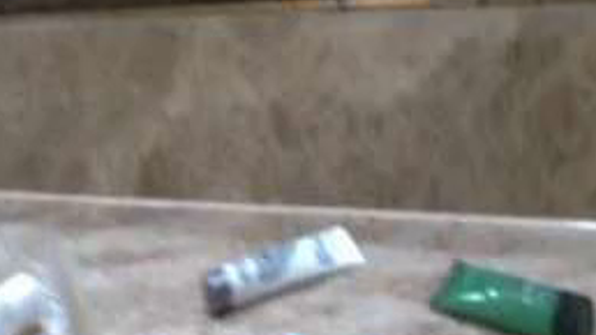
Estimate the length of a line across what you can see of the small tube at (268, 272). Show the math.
True size: about 11.6 cm
Endpoints: (203, 297), (355, 241)
Size in pixels = sqrt((355 - 203)^2 + (297 - 241)^2) = 162 px
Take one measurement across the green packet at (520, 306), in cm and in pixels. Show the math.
True size: about 9.7 cm
Endpoints: (444, 283), (592, 329)
Size in pixels = sqrt((592 - 444)^2 + (329 - 283)^2) = 155 px
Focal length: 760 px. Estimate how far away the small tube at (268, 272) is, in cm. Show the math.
Depth = focal length * true size / size in pixels = 760 * 11.6 / 162 = 54.4 cm
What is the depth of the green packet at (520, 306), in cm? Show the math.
Depth = focal length * true size / size in pixels = 760 * 9.7 / 155 = 47.6 cm
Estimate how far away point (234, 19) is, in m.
0.611
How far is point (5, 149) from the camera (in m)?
0.708
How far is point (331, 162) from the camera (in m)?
0.610
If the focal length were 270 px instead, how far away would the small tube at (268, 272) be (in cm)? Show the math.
Depth = focal length * true size / size in pixels = 270 * 11.6 / 162 = 19.3 cm
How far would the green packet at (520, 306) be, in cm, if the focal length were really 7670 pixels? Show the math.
Depth = focal length * true size / size in pixels = 7670 * 9.7 / 155 = 480.0 cm
